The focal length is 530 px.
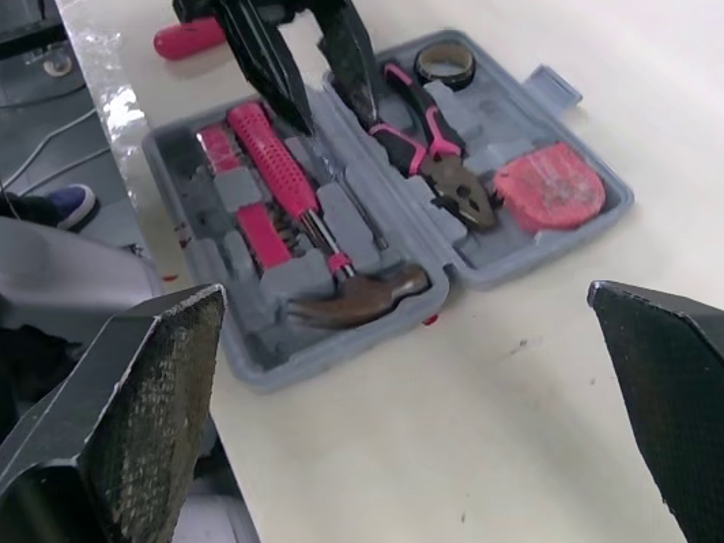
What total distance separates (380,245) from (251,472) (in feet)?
0.45

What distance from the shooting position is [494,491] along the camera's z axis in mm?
239

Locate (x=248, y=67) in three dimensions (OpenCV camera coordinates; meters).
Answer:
(-0.053, -0.095, 0.246)

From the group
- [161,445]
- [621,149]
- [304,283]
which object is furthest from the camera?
[621,149]

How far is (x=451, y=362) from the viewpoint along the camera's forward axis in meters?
0.27

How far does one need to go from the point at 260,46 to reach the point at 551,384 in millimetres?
211

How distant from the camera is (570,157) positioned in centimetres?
32.8

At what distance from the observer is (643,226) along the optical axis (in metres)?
0.32

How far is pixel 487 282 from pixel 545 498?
4.25 inches

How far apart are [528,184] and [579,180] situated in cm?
3.2

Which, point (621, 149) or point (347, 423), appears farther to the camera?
point (621, 149)

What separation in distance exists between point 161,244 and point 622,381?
279mm

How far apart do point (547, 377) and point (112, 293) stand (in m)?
0.35

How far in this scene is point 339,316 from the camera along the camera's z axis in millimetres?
269

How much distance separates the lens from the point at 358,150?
33.5cm

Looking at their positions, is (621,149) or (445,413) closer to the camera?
(445,413)

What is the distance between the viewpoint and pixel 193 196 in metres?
0.32

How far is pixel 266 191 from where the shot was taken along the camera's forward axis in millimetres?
320

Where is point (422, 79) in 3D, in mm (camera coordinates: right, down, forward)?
(43, -138, 381)

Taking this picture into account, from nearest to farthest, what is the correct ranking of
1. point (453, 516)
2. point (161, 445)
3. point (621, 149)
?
point (161, 445) → point (453, 516) → point (621, 149)

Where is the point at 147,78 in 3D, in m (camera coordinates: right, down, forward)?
(-0.165, -0.148, 0.404)

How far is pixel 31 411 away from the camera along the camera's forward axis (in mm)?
60

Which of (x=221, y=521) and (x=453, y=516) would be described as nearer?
(x=453, y=516)
